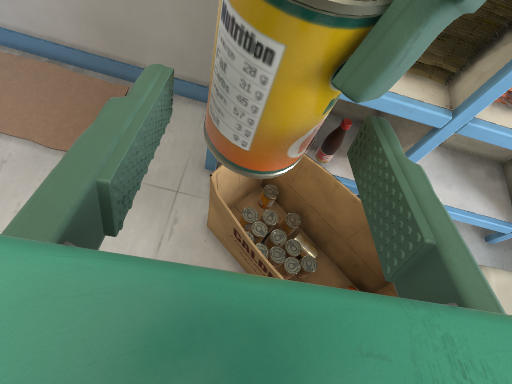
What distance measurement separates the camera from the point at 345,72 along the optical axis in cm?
9.0

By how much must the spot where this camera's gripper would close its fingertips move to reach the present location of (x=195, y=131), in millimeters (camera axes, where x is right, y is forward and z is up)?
(-235, 1049, 192)

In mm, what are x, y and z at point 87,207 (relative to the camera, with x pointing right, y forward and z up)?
(-39, 73, -4)

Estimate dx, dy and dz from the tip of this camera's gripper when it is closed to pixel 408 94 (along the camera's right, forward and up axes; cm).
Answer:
(35.1, 59.3, 19.1)

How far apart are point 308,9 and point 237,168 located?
0.080m

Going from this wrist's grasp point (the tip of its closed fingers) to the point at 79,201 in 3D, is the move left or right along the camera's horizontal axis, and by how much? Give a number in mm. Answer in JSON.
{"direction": "left", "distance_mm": 44}

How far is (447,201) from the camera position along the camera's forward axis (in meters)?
1.116

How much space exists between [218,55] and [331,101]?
0.042 m

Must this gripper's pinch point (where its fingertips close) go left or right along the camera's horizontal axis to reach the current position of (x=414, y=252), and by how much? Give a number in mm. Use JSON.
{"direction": "right", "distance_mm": 40}

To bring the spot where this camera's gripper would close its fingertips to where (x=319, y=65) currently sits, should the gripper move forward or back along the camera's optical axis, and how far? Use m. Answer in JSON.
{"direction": "back", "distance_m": 0.051}

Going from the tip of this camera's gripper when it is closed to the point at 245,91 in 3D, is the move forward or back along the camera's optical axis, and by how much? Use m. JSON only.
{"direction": "back", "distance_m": 0.037}

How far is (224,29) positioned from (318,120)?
0.154 feet

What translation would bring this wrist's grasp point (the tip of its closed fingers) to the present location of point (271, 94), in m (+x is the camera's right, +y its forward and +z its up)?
(-0.001, -0.040, -0.005)

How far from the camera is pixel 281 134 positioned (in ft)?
0.391

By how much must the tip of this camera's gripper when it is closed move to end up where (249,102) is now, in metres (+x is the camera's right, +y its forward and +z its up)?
(-0.008, -0.033, -0.006)

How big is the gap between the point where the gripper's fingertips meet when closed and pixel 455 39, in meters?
0.753

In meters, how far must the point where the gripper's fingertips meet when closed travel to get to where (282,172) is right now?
0.030

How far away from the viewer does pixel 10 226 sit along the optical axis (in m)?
0.060

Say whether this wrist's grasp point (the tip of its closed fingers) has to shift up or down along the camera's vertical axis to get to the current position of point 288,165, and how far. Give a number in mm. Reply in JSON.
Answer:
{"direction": "down", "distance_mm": 24}

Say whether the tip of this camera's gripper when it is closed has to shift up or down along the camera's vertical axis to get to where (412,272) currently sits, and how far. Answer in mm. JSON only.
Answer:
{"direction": "down", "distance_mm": 61}
